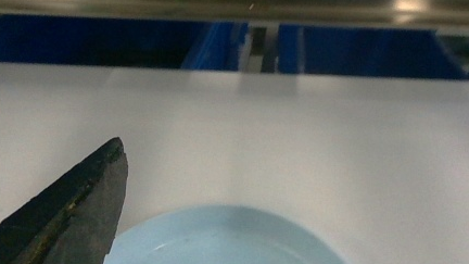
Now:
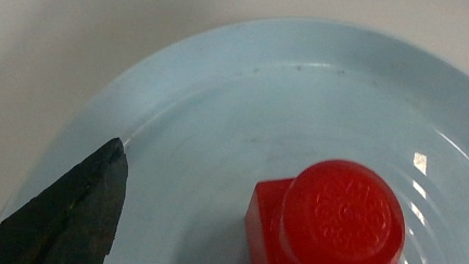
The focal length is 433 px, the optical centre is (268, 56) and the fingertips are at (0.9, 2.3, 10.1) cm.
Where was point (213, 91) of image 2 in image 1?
out of view
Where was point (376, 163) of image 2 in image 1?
out of view
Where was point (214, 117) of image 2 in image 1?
out of view
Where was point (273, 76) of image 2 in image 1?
[172, 249]
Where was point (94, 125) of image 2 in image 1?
out of view
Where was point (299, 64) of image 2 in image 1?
[187, 237]
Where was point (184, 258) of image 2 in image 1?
out of view
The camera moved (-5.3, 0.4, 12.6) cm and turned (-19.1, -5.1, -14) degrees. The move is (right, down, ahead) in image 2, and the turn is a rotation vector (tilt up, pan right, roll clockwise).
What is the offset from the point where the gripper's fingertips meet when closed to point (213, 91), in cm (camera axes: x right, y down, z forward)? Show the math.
Match in image 1: out of view, so can't triangulate
Depth by eye ~ 16.5 cm
Right of the camera = (x - centre x) * depth / focal length = (213 - 268) * 16.5 / 433 = -2.1 cm
Down from the camera = (y - centre y) * depth / focal length = (91 - 56) * 16.5 / 433 = 1.3 cm
From the fingertips = (right, down, depth) - fingertips = (-2.1, 1.3, 16.5) - (0.9, 2.3, 10.1) = (-3.0, -1.0, 6.4) cm
Between the fingers? no
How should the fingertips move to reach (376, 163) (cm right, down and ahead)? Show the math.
Match in image 1: out of view, so can't triangulate
Depth by eye ~ 15.9 cm
Right of the camera = (x - centre x) * depth / focal length = (376 - 268) * 15.9 / 433 = 4.0 cm
Down from the camera = (y - centre y) * depth / focal length = (163 - 56) * 15.9 / 433 = 3.9 cm
From the fingertips = (right, down, depth) - fingertips = (4.0, 3.9, 15.9) - (0.9, 2.3, 10.1) = (3.1, 1.6, 5.8) cm
Between the fingers? no
